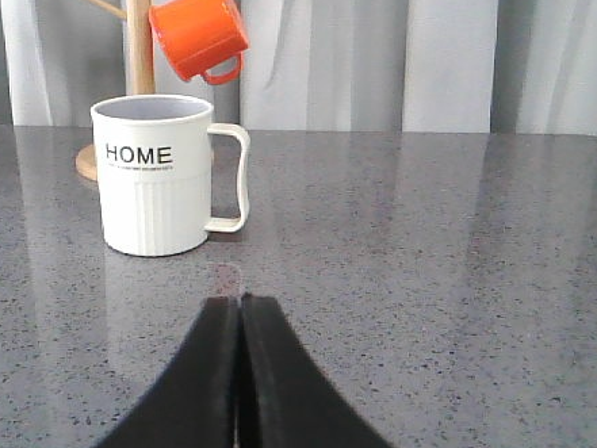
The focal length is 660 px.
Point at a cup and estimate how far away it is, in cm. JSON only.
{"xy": [152, 145], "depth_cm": 42.0}
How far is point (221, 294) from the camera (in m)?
0.403
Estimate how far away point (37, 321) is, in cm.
37.7
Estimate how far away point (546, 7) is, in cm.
70.2
